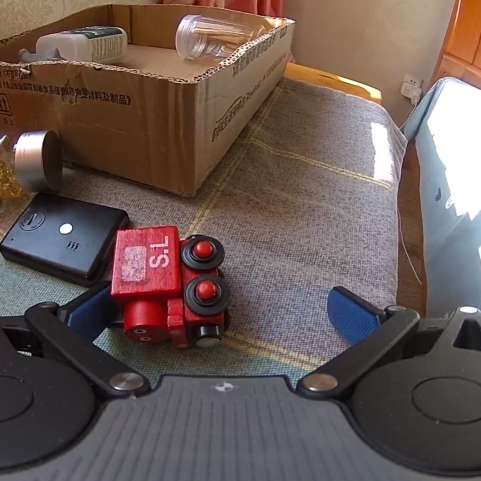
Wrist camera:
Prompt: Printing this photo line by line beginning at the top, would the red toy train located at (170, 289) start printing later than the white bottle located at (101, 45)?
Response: yes

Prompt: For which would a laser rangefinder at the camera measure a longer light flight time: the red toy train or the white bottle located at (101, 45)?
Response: the white bottle

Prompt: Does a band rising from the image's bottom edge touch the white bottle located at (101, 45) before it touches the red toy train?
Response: no

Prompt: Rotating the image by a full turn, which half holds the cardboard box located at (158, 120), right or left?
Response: left

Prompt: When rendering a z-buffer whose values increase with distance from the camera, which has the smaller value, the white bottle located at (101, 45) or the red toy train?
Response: the red toy train

